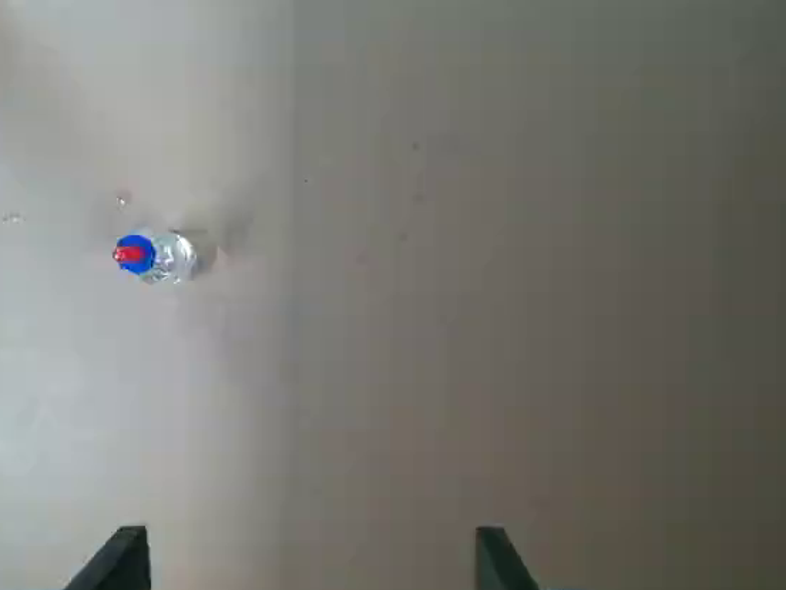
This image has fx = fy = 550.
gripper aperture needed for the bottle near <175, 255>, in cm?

5.0 cm

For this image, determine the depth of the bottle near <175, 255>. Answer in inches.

21.8 in

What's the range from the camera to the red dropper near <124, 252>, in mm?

497 mm

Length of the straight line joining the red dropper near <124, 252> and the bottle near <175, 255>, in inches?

2.5 in

